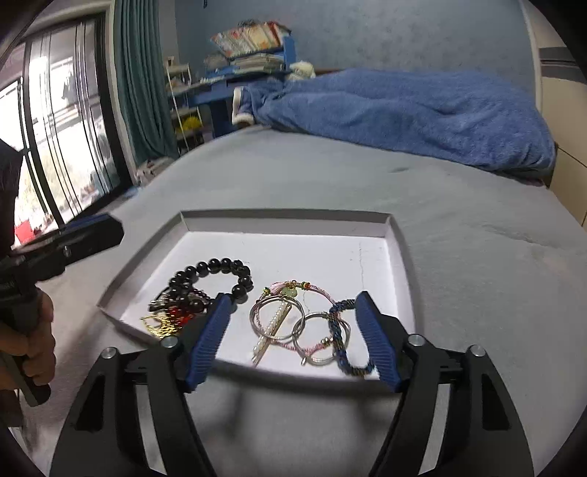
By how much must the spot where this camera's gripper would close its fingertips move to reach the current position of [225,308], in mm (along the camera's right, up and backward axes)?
(-33, 3, 26)

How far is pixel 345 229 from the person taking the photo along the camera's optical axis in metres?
0.270

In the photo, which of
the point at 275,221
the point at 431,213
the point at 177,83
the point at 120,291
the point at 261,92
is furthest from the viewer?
the point at 177,83

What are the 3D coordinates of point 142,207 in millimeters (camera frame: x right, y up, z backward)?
(-335, 75, -427)

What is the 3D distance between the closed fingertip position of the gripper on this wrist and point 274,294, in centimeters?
8.7

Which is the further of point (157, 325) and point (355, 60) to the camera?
point (355, 60)

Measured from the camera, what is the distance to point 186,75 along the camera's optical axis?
1.596m

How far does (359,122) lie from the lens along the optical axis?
73.3 cm

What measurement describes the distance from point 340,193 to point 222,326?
340mm

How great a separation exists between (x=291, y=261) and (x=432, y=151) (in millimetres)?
699

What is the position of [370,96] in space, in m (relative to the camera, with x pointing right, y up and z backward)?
(0.349, 0.628, -0.795)

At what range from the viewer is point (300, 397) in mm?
134

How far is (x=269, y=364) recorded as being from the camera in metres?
0.156

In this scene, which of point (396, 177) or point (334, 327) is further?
point (396, 177)

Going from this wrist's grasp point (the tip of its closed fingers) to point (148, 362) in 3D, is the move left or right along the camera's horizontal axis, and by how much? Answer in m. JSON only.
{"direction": "left", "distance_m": 0.050}

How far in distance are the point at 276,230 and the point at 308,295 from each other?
11.0 cm

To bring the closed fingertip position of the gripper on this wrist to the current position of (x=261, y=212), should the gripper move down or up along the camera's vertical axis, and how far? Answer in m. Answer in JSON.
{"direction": "up", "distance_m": 0.072}

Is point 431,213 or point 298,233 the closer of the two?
point 298,233

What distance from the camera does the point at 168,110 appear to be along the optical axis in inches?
63.49

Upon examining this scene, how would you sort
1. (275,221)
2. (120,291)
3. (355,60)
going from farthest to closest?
1. (355,60)
2. (275,221)
3. (120,291)

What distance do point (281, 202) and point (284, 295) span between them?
0.205 m

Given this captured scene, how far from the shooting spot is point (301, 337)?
173 millimetres

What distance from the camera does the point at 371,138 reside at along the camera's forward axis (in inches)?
28.62

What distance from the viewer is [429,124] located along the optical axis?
0.616 metres

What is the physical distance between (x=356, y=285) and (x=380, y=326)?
134 millimetres

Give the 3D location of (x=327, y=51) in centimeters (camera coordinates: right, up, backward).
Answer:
(26.9, 137.2, -119.8)

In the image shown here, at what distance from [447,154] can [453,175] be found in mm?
220
